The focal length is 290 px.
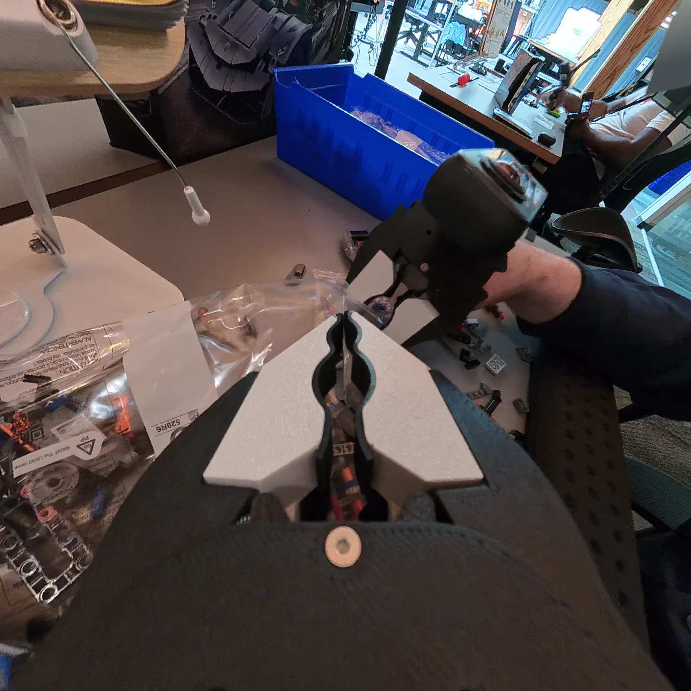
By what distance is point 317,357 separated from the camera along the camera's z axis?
10.1cm

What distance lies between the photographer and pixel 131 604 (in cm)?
4.3

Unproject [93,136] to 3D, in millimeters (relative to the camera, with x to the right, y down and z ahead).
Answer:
(-308, -255, 355)

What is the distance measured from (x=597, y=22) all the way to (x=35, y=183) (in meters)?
6.651

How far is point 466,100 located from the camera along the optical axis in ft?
4.256

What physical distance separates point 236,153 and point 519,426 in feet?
1.682

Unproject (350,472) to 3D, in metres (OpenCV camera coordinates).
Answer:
(0.003, 0.085, 0.194)

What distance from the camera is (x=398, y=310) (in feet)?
0.723

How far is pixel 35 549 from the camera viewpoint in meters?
0.143

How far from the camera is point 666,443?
1436mm

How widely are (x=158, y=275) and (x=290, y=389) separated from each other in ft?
0.821

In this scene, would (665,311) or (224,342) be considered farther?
(665,311)

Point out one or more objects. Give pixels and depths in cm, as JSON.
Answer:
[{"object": "bench", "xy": [243, 209], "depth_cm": 36.0}, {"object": "blue bin", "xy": [355, 149], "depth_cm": 38.0}]

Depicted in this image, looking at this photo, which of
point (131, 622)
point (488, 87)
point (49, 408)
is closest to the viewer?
point (131, 622)

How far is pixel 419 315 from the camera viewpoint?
0.708ft

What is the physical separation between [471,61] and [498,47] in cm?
22.7

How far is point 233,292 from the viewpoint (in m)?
0.256
